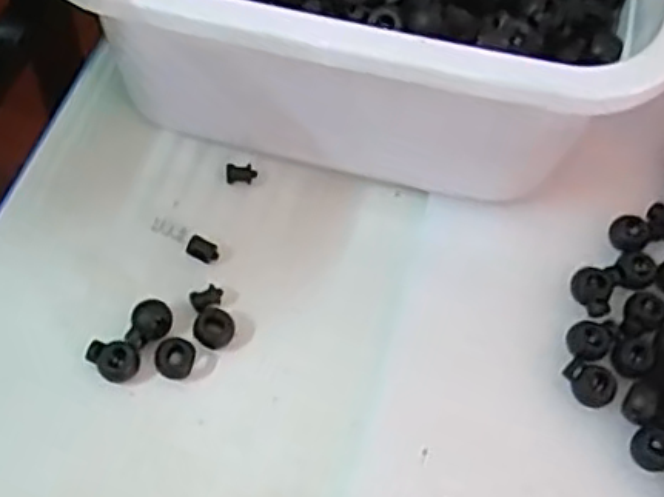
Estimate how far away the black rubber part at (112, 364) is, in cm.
38.0
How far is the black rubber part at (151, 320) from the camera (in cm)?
38.5
